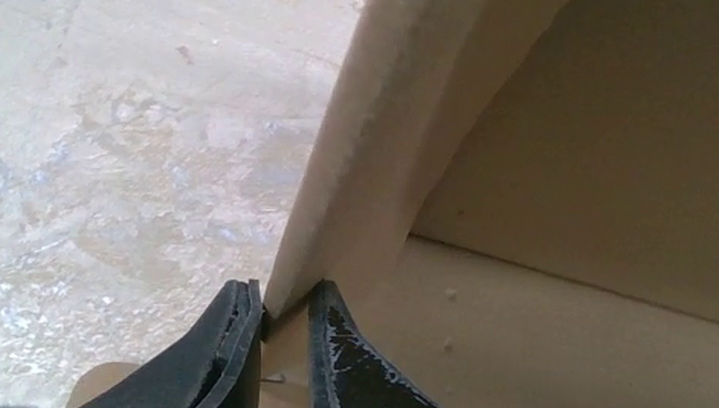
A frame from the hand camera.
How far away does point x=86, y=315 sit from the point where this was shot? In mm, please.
205
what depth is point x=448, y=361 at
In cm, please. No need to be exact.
22
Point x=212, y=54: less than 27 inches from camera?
yes
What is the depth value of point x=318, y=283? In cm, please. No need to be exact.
14
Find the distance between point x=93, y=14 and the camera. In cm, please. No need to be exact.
28
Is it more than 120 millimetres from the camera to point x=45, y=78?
yes
